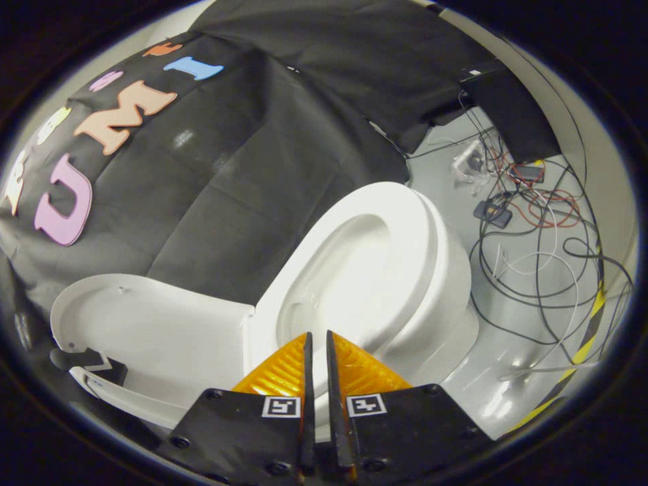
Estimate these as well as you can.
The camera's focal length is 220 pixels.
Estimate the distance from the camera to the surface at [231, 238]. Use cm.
Roughly 67.1 centimeters.
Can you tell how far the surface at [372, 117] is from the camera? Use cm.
Roughly 92.8 centimeters.
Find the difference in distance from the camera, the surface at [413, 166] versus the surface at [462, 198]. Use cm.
Roughly 33.0 centimeters.
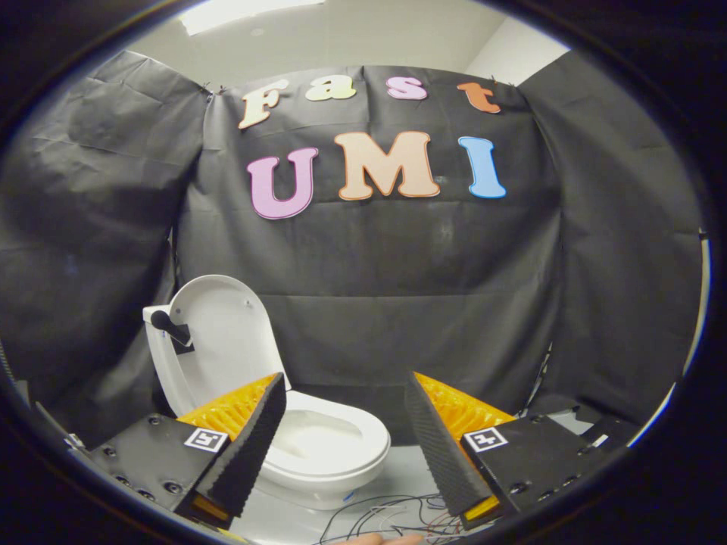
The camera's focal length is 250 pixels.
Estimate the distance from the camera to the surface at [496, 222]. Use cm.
Roughly 80.9 centimeters.
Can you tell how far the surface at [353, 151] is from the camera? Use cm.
Roughly 79.7 centimeters.
